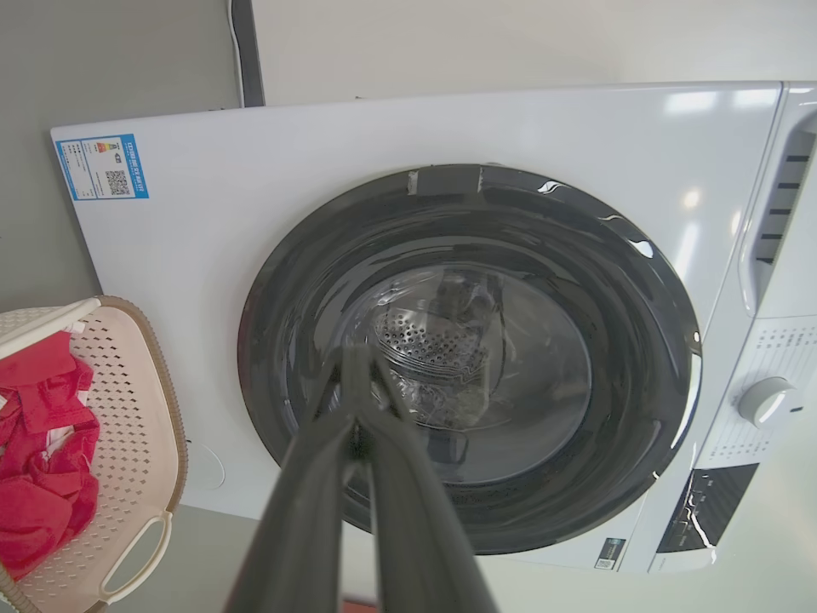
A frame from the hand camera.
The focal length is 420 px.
Does the blue-bordered label span less than 26 millimetres in width? (yes/no)
Answer:
No
Getting the handle to the white washing machine at column 586, row 248 means moving it which way on screen, right or left?
Answer:
Right
How should the white washing machine at column 586, row 248 be displaced, using the camera's left/right, up/down and forward/back directions, so that it sits where the blue-bordered label at column 99, row 160 is?
Answer:
Left: 481 millimetres, then up: 112 millimetres, then forward: 84 millimetres
Taking the white washing machine at column 586, row 248 as the starting point, is the handle up or down in the frame?
Answer:
Down
